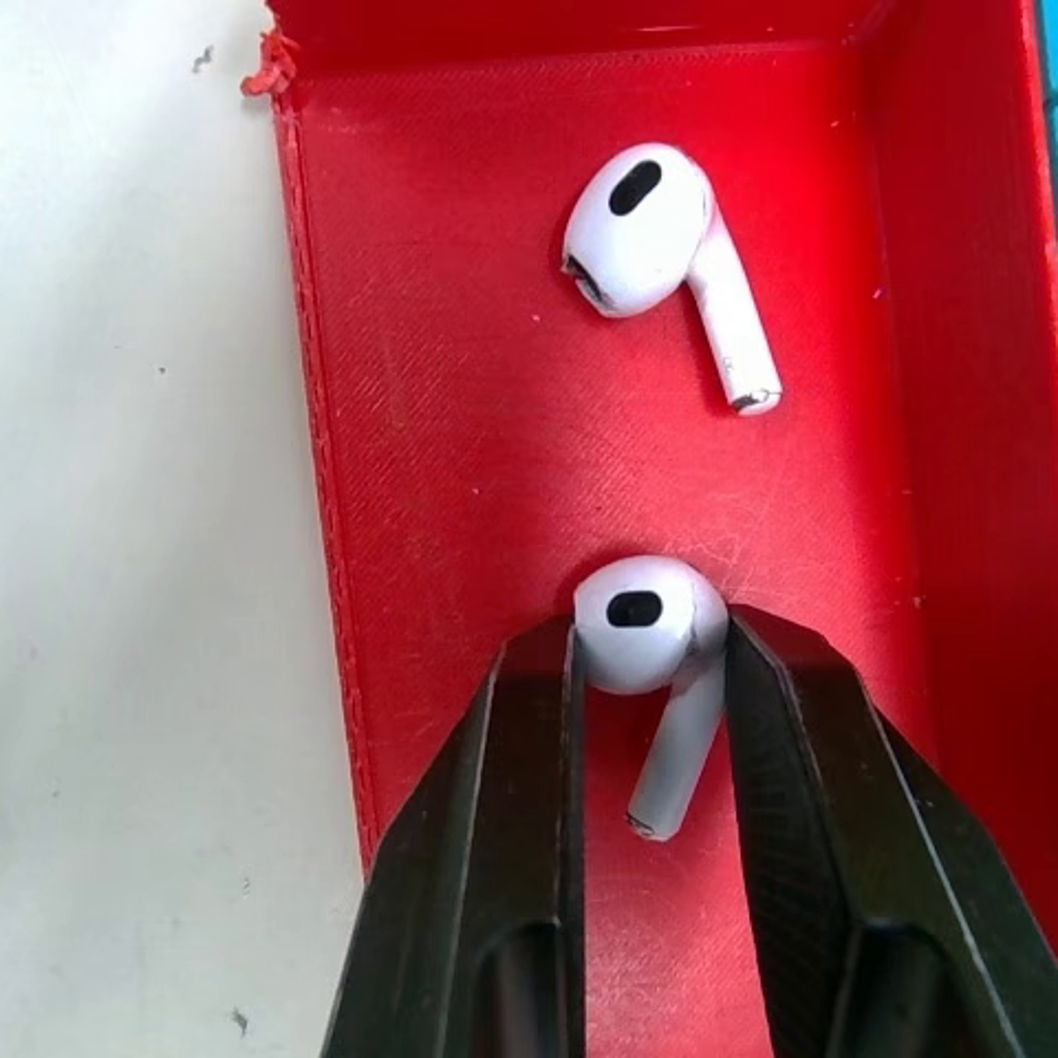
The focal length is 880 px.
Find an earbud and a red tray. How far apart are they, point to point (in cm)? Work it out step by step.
Earbud: pixel (649, 618), depth ≈ 10.0 cm
Red tray: pixel (512, 439), depth ≈ 10.8 cm
Difference in the image plane ≈ 2.7 cm
Depth difference = 10.8 - 10.0 = 0.8 cm
Distance = √(difference in the image plane² + depth difference²) = √(2.7² + 0.8²) = 2.8 cm
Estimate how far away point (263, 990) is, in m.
0.11
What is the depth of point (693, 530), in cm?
11.1
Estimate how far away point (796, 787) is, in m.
0.07
